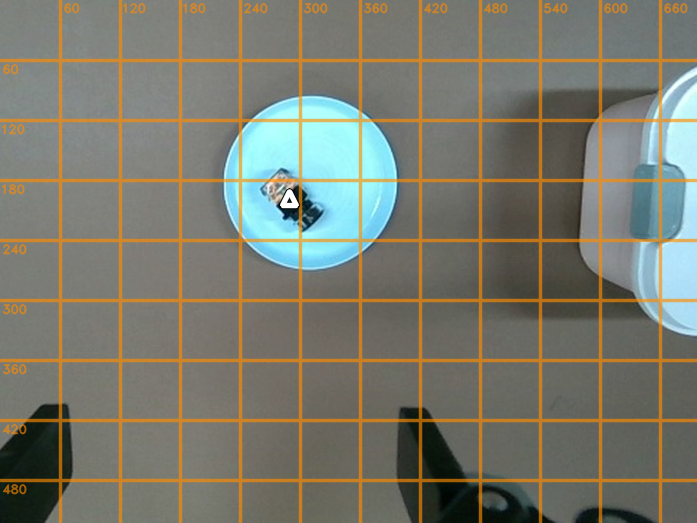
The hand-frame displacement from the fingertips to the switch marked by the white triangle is three centimetres right, five centimetres up and forty-three centimetres forward.
